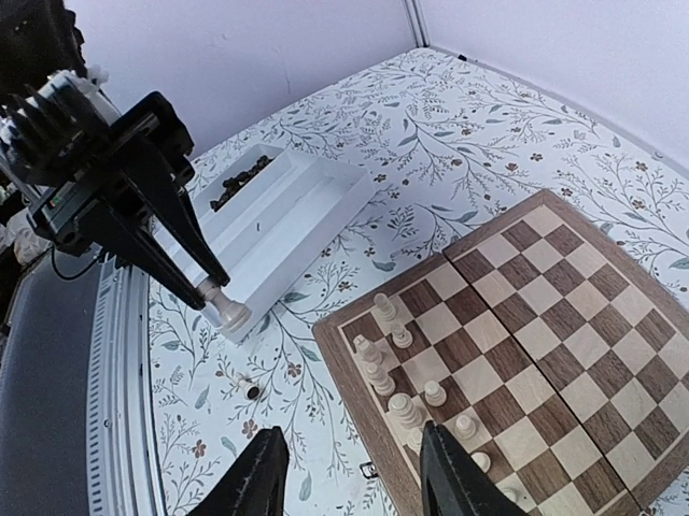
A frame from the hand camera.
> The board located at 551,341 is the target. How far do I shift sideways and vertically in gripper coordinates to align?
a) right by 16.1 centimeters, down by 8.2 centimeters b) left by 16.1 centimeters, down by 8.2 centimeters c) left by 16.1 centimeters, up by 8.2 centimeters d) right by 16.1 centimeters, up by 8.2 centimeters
a)
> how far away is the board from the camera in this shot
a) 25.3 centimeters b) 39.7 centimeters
a)
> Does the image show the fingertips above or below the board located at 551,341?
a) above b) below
b)
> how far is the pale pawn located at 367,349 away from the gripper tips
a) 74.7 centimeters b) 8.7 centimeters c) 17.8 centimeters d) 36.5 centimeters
c)
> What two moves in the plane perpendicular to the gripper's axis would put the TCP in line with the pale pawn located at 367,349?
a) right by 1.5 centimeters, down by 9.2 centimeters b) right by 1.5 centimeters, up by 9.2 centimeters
a)
